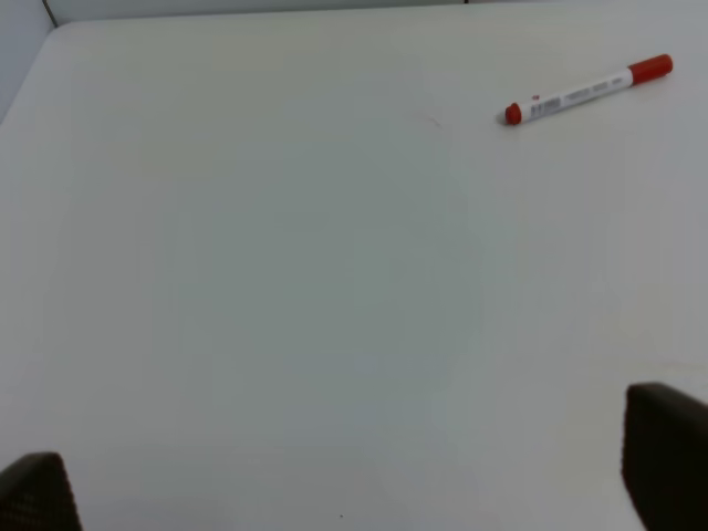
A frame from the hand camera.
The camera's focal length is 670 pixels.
> How far from the camera would you say the surface at (102, 271) is?
[A] 41.9 centimeters [B] 88.2 centimeters
A
> For this image, determine the depth of the surface at (493, 449).
[A] 33.0 centimeters [B] 20.0 centimeters
A
> Which of the surface at (74, 319) and the surface at (547, 465) is the camera farther from?
[A] the surface at (74, 319) [B] the surface at (547, 465)
A
> Please identify which of the surface at (60, 214) and the surface at (699, 344) is nearest the camera.
[A] the surface at (60, 214) [B] the surface at (699, 344)
B
> What's the distance to the surface at (523, 321) from the camera position?
[A] 9.8 centimeters [B] 15.3 centimeters [C] 37.9 centimeters [D] 24.1 centimeters
C
> Between the surface at (102, 271) and the surface at (493, 449), what's the distance?
[A] 12.8 centimeters [B] 25.5 centimeters [C] 6.4 centimeters [D] 3.2 centimeters
B
